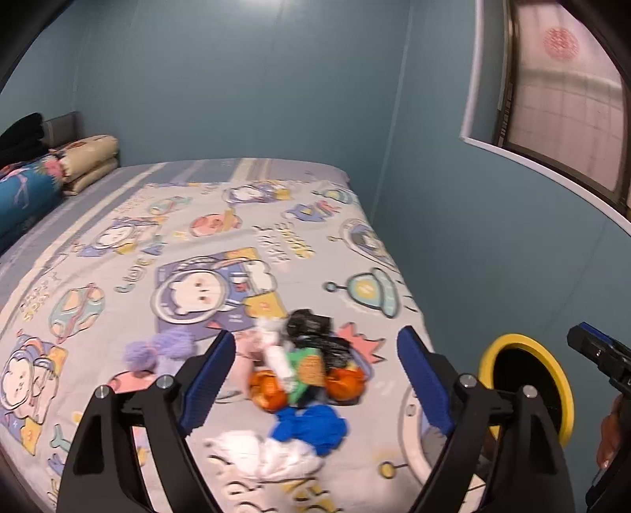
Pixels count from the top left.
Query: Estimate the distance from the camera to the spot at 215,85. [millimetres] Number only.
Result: 1152
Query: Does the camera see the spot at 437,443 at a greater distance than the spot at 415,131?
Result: No.
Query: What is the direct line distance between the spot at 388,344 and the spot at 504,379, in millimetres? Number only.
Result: 306
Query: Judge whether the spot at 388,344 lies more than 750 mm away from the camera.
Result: No.
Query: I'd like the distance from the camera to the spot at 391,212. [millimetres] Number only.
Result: 1470
